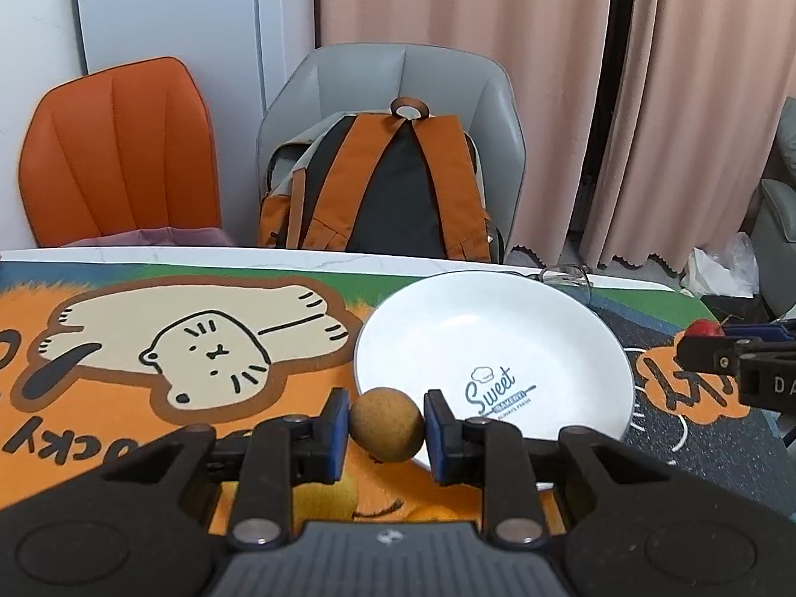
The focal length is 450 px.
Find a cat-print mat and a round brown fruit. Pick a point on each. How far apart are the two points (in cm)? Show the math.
Cat-print mat: at (92, 374), depth ≈ 33.4 cm
Round brown fruit: at (387, 422), depth ≈ 14.0 cm
Offset across the image ≈ 26.6 cm
Depth offset = 33.4 − 14.0 = 19.4 cm
Distance = √(offset across the image² + depth offset²) = √(26.6² + 19.4²) = 32.9 cm
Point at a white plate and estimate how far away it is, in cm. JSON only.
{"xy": [514, 331], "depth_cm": 37.3}
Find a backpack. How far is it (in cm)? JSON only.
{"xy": [393, 186], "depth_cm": 66.6}
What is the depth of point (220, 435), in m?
0.300
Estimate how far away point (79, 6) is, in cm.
73.3
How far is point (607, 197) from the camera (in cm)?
150.1
